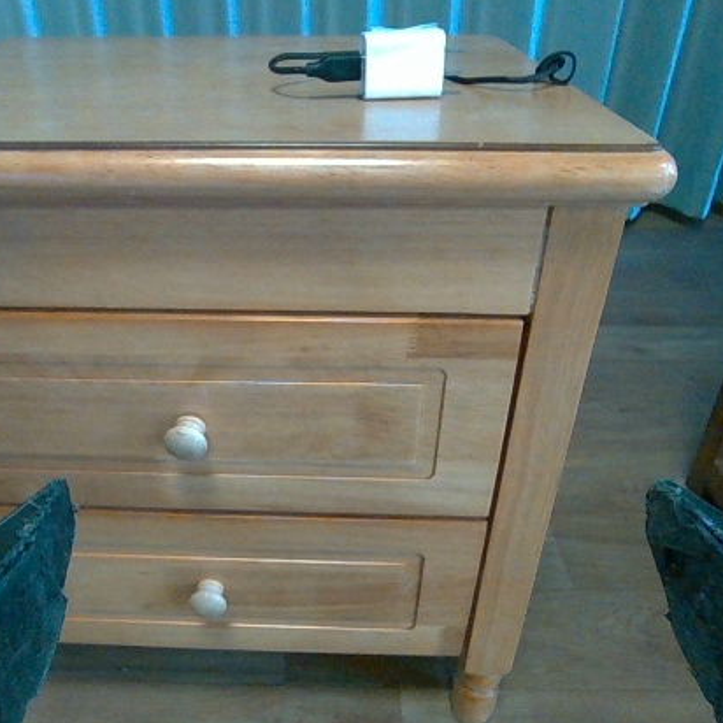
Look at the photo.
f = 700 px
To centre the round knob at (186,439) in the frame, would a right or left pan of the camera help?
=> left
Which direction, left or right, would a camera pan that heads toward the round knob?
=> left
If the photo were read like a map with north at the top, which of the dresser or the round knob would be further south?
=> the round knob
